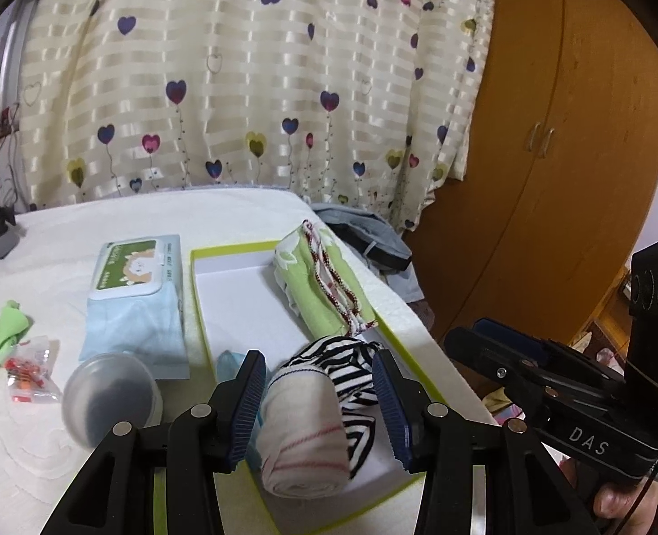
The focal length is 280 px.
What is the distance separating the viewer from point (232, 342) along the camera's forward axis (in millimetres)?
230

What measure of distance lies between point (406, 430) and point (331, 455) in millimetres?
60

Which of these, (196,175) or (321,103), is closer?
(196,175)

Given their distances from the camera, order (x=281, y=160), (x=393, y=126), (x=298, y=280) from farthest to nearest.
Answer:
1. (x=393, y=126)
2. (x=281, y=160)
3. (x=298, y=280)

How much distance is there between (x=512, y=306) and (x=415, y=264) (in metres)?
0.453

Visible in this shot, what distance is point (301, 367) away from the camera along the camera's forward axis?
0.498 ft

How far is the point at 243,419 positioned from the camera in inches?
2.98

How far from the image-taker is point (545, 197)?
613 millimetres

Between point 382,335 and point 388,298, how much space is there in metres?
0.095

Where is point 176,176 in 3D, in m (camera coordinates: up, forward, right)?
(0.243, 0.619, -0.393)

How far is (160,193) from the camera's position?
441 mm

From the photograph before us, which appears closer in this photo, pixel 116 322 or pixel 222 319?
pixel 116 322

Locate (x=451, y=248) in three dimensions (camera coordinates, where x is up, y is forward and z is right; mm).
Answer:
(74, 960, 453)

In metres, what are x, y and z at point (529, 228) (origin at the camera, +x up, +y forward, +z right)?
(0.130, 0.680, 0.609)

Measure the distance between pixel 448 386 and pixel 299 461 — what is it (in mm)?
195

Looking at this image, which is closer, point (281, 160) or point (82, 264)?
point (82, 264)

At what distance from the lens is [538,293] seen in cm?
66.5

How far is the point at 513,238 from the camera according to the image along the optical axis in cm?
73.6

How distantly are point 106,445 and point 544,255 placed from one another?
92.5 centimetres

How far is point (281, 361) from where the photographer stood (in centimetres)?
22.6

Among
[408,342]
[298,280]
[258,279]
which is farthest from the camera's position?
[258,279]

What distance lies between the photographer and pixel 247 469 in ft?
0.407

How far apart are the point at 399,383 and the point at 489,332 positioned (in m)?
0.110
